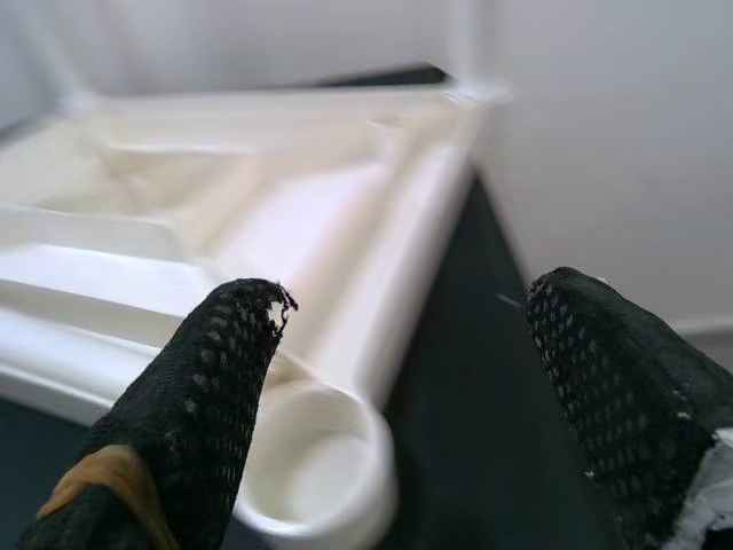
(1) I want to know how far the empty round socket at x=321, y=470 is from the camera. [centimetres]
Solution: 16.7cm
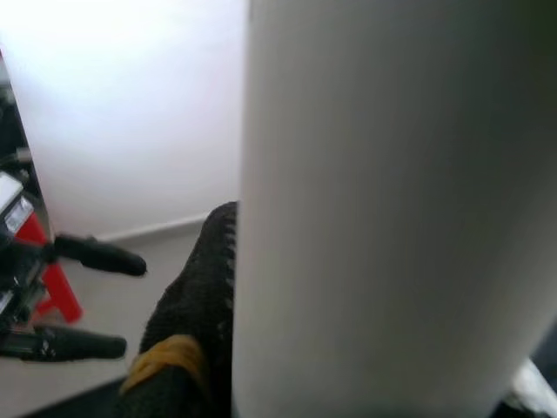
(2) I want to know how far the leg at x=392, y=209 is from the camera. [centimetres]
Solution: 4.9cm
